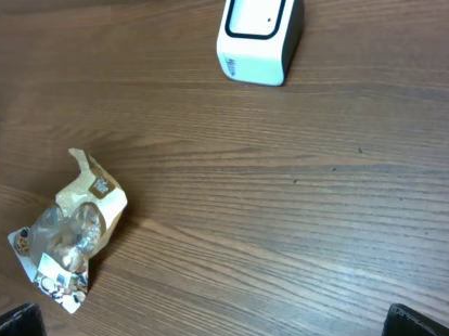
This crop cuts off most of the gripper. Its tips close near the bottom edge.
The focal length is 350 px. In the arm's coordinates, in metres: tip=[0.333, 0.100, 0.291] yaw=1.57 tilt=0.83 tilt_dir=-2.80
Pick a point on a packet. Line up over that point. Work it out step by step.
Packet: at (56, 244)
Where the gripper would land: (313, 318)
Offset right in the picture ≈ -0.322 m
Offset up in the picture ≈ 0.091 m
Picture right, in the arm's axes = (cos(yaw), sin(yaw)) = (cos(1.57), sin(1.57)) = (0.001, 1.000)
Picture up, in the arm's axes = (-sin(yaw), cos(yaw)) = (-1.000, 0.001)
Move = offset right · picture right + offset up · picture up = -0.322 · (0.001, 1.000) + 0.091 · (-1.000, 0.001) = (-0.091, -0.322) m
New position = tip + move = (0.333, 0.100) + (-0.091, -0.322) = (0.242, -0.222) m
Length of the move = √((-0.091)² + (-0.322)²) = 0.335 m
Lined up already (within 0.02 m)? 0.335 ≥ 0.02, so no
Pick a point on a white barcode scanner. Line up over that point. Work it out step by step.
White barcode scanner: at (261, 25)
Where the gripper would land: (313, 318)
Offset right in the picture ≈ -0.026 m
Offset up in the picture ≈ 0.332 m
Picture right, in the arm's axes = (cos(yaw), sin(yaw)) = (cos(1.57), sin(1.57)) = (0.001, 1.000)
Picture up, in the arm's axes = (-sin(yaw), cos(yaw)) = (-1.000, 0.001)
Move = offset right · picture right + offset up · picture up = -0.026 · (0.001, 1.000) + 0.332 · (-1.000, 0.001) = (-0.332, -0.026) m
New position = tip + move = (0.333, 0.100) + (-0.332, -0.026) = (0.001, 0.074) m
Length of the move = √((-0.332)² + (-0.026)²) = 0.333 m
Lined up already (within 0.02 m)? 0.333 ≥ 0.02, so no
